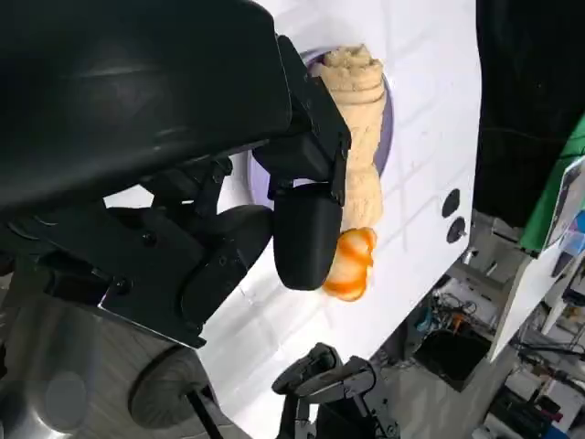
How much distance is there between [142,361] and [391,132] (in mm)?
1071

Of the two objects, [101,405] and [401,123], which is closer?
[401,123]

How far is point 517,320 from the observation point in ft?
4.00

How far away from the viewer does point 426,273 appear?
70.5cm

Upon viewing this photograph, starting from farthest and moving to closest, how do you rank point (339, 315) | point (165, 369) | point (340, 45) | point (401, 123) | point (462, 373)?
point (462, 373), point (165, 369), point (339, 315), point (401, 123), point (340, 45)

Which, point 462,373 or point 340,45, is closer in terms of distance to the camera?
point 340,45

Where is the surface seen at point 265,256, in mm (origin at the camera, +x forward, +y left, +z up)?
(398, 35, -39)

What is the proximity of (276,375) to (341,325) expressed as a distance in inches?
5.11

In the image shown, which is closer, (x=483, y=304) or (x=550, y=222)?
(x=550, y=222)

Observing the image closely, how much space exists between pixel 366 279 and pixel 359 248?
0.150 ft

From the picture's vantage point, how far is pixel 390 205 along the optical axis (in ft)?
1.71

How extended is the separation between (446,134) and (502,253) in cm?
238.0

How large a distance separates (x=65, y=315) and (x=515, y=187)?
3.126ft

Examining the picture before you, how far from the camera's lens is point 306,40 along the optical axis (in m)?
0.32

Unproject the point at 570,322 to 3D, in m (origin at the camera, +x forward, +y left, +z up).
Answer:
(2.482, -1.908, -0.711)

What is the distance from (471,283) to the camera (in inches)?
49.95

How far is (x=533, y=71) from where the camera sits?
0.73 meters

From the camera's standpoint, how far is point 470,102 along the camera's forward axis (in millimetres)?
560

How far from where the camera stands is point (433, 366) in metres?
2.17

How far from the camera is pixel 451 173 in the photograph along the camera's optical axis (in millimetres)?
608

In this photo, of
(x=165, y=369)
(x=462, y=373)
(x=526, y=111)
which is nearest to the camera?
(x=526, y=111)

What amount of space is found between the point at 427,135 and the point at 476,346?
1975 millimetres

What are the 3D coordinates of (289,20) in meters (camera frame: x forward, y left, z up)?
(0.305, 0.007, 0.172)
